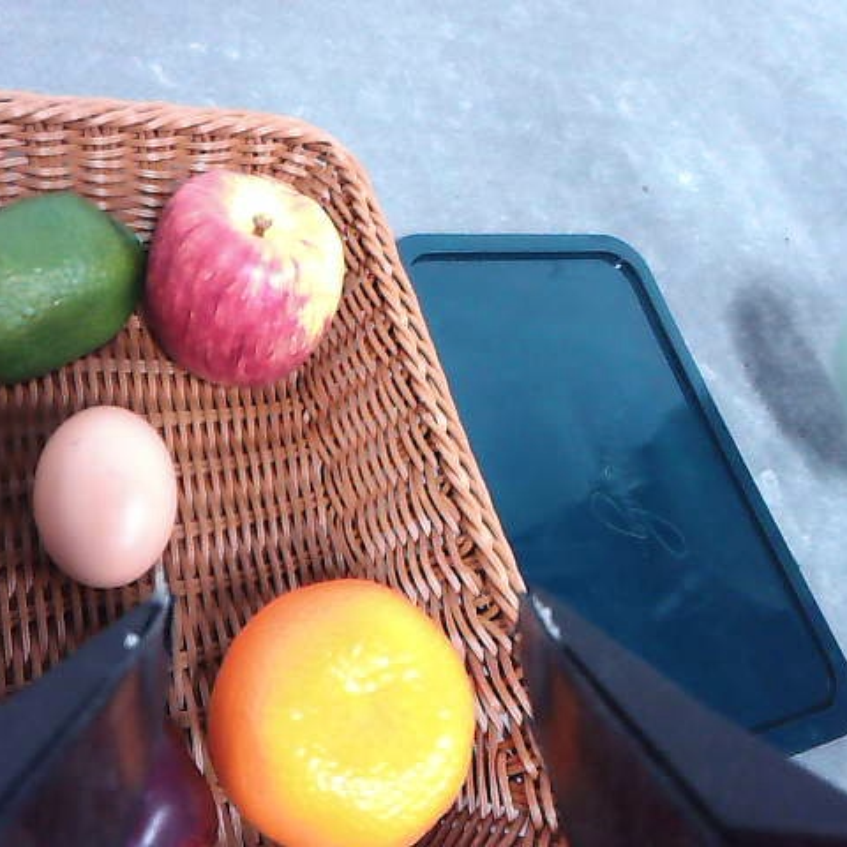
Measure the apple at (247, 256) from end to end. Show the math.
Physical span ≈ 7.6 cm
Edges: (229, 382), (259, 176)
Span in the image = sqrt((259 - 229)^2 + (382 - 176)^2) = 208 px
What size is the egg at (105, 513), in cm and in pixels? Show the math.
Physical span ≈ 5.7 cm
Edges: (105, 406), (105, 586)
Span in the image = 586 - 406 = 180 px
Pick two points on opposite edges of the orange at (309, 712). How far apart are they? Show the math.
Physical span ≈ 7.5 cm
Edges: (210, 712), (473, 712)
Span in the image = 473 - 210 = 263 px
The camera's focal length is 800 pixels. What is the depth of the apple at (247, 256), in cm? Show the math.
Depth = focal length * physical span / span in the image = 800 * 7.6 / 208 = 29.2 cm
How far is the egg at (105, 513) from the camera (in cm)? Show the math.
Depth = focal length * physical span / span in the image = 800 * 5.7 / 180 = 25.3 cm
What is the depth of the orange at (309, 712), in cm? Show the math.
Depth = focal length * physical span / span in the image = 800 * 7.5 / 263 = 22.8 cm
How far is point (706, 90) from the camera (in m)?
0.592
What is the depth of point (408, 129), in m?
0.455
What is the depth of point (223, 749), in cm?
22.1
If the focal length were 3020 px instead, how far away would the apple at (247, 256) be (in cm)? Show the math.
Depth = focal length * physical span / span in the image = 3020 * 7.6 / 208 = 110.3 cm
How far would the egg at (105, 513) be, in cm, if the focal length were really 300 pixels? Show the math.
Depth = focal length * physical span / span in the image = 300 * 5.7 / 180 = 9.5 cm
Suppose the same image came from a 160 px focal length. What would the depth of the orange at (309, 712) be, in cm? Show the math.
Depth = focal length * physical span / span in the image = 160 * 7.5 / 263 = 4.6 cm
